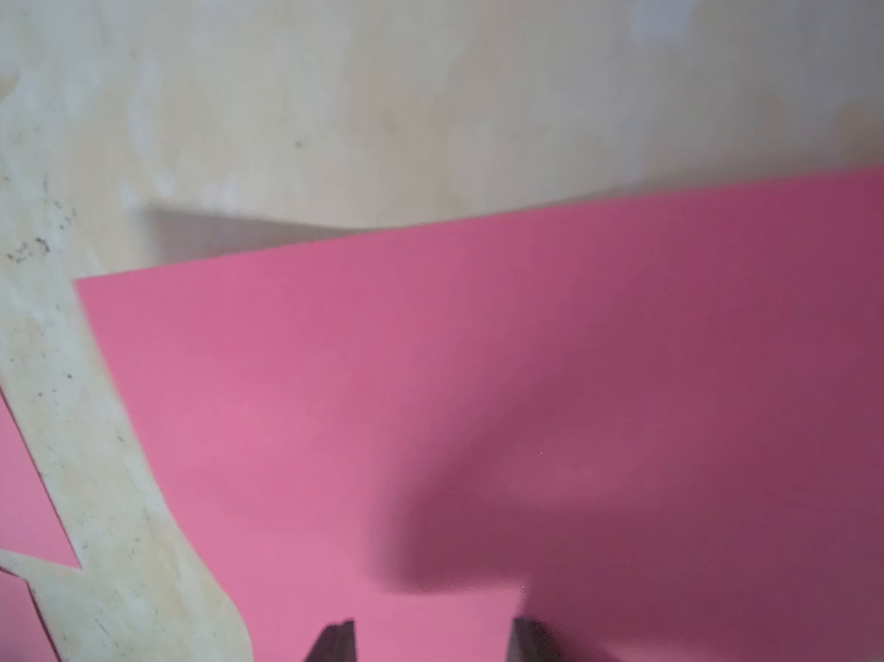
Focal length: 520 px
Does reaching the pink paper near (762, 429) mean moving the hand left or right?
Measured against the claw, the pink paper near (762, 429) lies right.

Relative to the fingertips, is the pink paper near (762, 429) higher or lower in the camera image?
The pink paper near (762, 429) is higher in the camera image.

